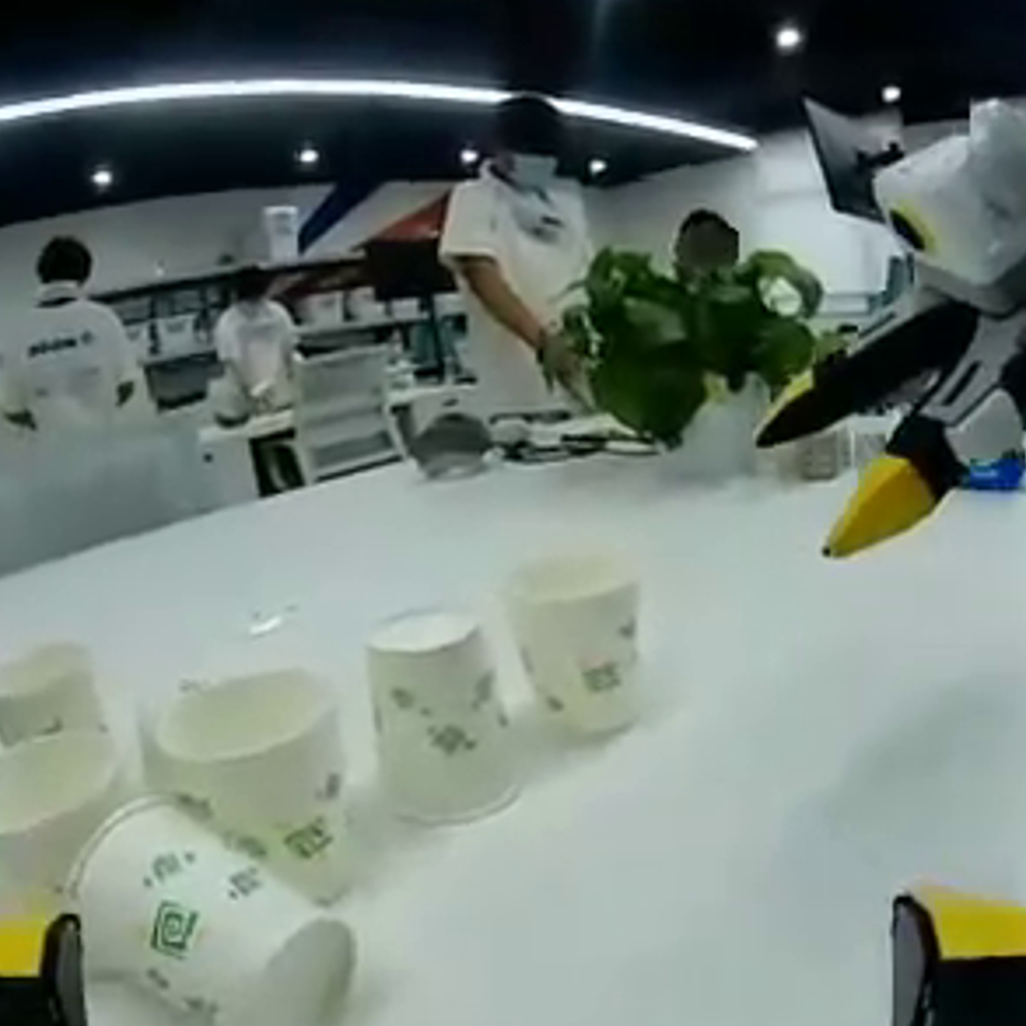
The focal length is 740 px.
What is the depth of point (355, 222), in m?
5.746
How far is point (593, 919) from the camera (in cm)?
25.8
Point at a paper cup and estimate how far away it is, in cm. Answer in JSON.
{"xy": [572, 604], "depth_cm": 35.1}
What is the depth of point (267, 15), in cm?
276.6
